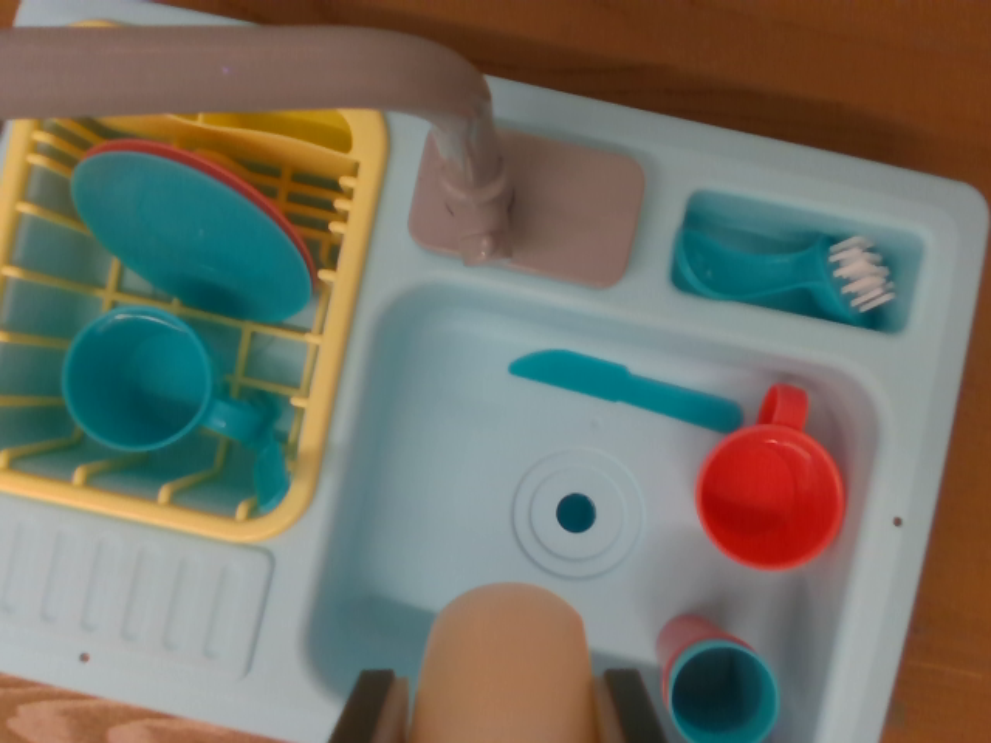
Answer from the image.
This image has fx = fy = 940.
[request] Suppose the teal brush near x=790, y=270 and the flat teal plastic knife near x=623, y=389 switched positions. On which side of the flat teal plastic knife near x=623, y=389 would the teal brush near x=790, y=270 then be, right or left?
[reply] left
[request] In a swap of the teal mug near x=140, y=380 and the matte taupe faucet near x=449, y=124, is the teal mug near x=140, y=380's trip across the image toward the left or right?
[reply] right
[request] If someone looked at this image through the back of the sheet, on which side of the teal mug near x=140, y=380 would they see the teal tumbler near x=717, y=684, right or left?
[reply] left
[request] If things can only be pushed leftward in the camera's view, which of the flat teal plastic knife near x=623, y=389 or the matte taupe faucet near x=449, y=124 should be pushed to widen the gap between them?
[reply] the matte taupe faucet
